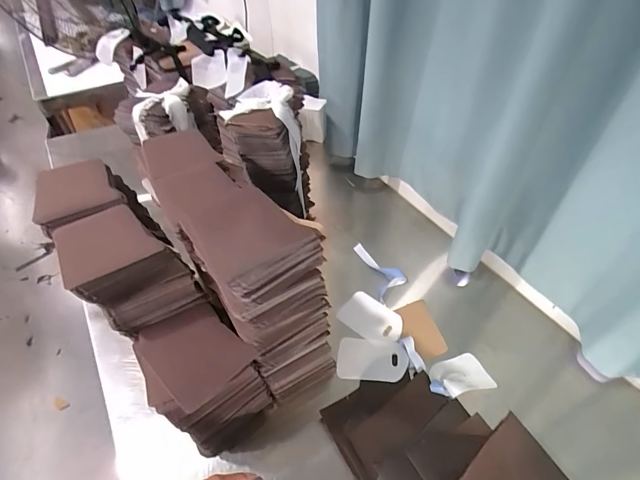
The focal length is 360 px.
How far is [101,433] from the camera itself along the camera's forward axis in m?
1.29

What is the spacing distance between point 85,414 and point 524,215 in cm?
158.2

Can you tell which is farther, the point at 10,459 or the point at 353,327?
the point at 10,459

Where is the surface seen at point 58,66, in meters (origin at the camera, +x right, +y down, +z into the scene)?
(-0.946, -0.634, 1.415)

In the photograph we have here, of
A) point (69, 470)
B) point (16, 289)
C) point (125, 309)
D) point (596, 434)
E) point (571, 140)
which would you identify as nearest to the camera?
point (125, 309)

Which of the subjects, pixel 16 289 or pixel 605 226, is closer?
pixel 605 226

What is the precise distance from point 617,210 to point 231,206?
1.814 ft

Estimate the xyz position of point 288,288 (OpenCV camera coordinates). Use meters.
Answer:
(-0.033, 0.055, 0.400)

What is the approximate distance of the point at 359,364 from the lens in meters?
0.58

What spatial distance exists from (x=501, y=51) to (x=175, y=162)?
2.137 feet

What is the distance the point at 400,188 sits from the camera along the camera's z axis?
92.7cm

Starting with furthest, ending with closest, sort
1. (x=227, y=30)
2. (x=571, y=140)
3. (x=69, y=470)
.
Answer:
(x=69, y=470)
(x=227, y=30)
(x=571, y=140)

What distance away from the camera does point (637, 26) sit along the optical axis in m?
0.41

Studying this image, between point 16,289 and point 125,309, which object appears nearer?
point 125,309

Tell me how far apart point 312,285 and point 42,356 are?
63.97 inches

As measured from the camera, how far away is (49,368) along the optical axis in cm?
150.5

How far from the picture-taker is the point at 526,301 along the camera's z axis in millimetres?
680

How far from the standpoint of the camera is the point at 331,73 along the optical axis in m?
0.99

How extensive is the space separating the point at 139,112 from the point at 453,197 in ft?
2.51

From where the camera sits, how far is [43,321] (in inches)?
64.37

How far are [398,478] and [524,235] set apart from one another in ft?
1.59

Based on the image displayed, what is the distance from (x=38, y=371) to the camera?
1.50m

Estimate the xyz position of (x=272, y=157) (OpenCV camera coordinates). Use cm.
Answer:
(-8.1, -14.5, 64.4)
